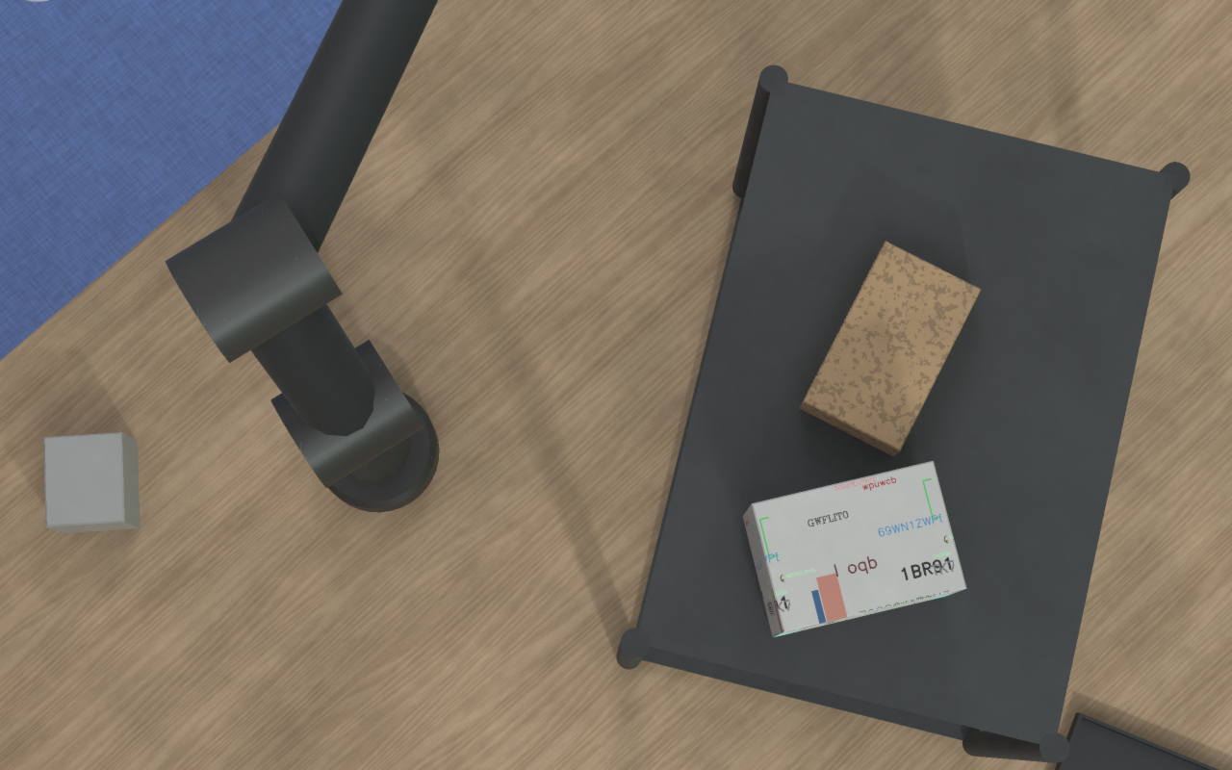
What's the range from the camera to the block near (91, 482) (m)?
=> 1.41 meters
What's the depth to the box near (890, 348) (m)?
=> 1.20 meters
Range to the point at (291, 25) (m)?
=> 2.31 meters
